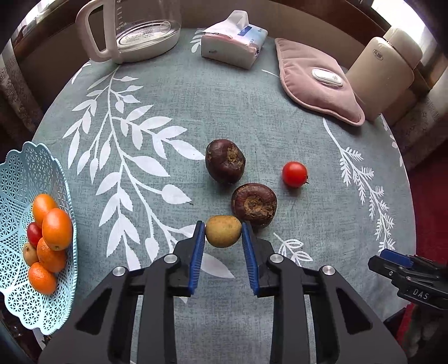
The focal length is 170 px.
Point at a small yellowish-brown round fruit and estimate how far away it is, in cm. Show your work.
Pixel: (223, 230)
Opposite edges: (223, 215), (223, 248)
Size in the image = 248 - 215 = 33 px
True size: about 2.4 cm
Depth = focal length * true size / size in the image = 170 * 2.4 / 33 = 12.4 cm
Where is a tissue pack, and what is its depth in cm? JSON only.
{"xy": [233, 39], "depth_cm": 20.0}
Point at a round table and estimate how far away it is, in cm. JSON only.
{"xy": [238, 111], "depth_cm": 20.1}
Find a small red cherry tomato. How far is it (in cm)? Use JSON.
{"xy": [294, 174], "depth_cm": 16.4}
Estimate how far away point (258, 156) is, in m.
0.19
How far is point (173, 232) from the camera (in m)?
0.15
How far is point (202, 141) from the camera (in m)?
0.18
